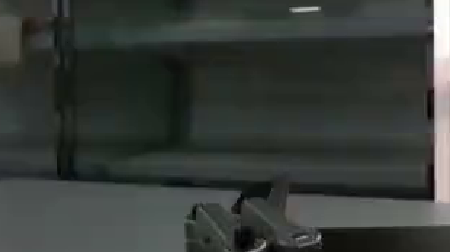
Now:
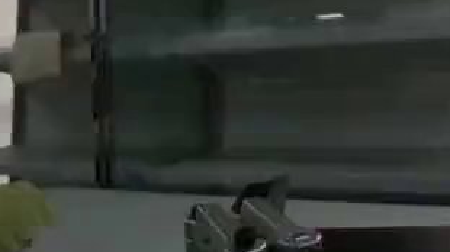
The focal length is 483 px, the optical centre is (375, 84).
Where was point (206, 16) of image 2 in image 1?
[175, 6]
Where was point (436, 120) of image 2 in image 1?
[404, 115]
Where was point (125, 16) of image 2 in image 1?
[90, 4]
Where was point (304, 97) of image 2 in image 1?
[273, 90]
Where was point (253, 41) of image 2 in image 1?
[221, 32]
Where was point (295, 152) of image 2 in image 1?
[263, 145]
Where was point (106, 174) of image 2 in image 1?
[68, 165]
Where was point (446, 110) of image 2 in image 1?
[414, 105]
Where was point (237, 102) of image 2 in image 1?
[206, 93]
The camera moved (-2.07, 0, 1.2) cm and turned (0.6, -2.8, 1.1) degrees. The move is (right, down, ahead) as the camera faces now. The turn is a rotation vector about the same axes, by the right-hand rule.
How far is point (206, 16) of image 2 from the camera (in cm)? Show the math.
Match in image 1: (175, 6)
Lens distortion: small
Without the rotation = (175, 6) rotated by (-0.6, 2.8, -1.1) degrees = (201, 16)
Parallax in x = 201 - 206 = -5 px, too small to triangulate
Depth by eye ~ 166.6 cm
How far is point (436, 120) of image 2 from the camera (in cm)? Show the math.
Match in image 1: (404, 115)
Lens distortion: small
Without the rotation = (404, 115) rotated by (-0.6, 2.8, -1.1) degrees = (428, 119)
Parallax in x = 428 - 436 = -8 px, too small to triangulate
Depth by eye ~ 147.0 cm
